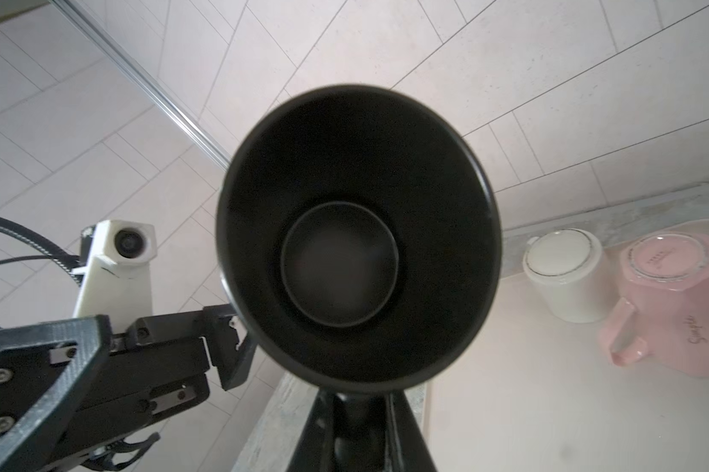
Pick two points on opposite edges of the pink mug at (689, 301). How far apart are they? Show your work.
Actual size ≈ 12.5 cm
Edge pixels: (680, 370), (699, 234)
Apparent size = √((699 − 680)² + (370 − 234)²) = 137 px
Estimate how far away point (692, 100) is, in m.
0.34
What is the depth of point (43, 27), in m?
0.63
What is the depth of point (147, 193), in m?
0.70
